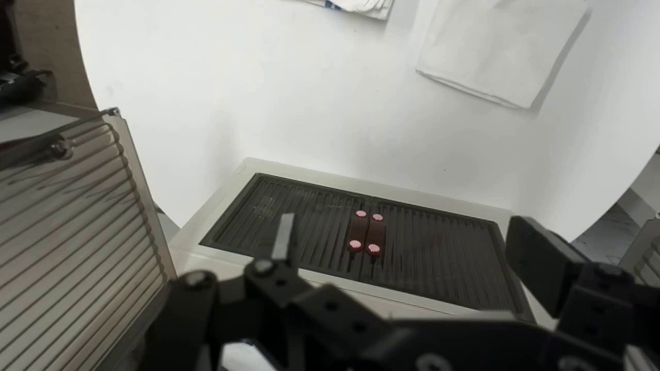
| point <236, 185> depth (millimetres) | 577 |
| point <444, 78> camera distance (millimetres) | 531 |
| camera-to-ribbed door near <78, 231> distance (millimetres) | 285 |
